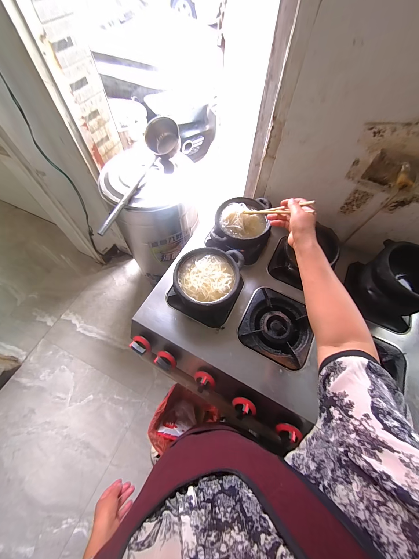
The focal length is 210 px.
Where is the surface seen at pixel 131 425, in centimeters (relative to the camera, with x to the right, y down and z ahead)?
(-43.6, 81.2, 117.9)

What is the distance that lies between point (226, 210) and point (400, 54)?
437mm

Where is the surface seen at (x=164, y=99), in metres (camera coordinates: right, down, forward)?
(-0.413, -1.664, 1.961)

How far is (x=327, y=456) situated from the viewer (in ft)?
0.725

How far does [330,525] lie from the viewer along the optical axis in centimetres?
16.8

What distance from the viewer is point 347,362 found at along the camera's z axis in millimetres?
284

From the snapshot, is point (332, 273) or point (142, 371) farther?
point (142, 371)

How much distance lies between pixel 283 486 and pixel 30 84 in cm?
128.4

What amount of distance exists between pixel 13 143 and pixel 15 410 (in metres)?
1.345

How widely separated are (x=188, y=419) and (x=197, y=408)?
0.211ft

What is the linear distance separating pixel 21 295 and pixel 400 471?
1.952m

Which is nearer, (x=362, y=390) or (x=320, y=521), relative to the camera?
(x=320, y=521)

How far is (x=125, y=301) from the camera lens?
1547mm

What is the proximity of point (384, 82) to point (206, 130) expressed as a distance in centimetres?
234.2

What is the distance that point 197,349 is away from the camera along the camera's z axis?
0.536m

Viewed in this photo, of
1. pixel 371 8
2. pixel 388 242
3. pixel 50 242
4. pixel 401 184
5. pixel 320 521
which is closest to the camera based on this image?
pixel 320 521

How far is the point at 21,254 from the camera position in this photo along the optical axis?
5.841ft

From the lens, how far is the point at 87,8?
1.674 m

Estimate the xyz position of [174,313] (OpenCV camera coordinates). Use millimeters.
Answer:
(-95, 92, 582)

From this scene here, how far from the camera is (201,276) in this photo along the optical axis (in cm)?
55.1

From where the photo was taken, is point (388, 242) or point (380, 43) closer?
point (380, 43)

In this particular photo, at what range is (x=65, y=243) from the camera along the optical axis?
2.228 meters

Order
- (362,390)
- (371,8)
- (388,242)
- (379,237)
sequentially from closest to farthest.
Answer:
(362,390) → (371,8) → (388,242) → (379,237)
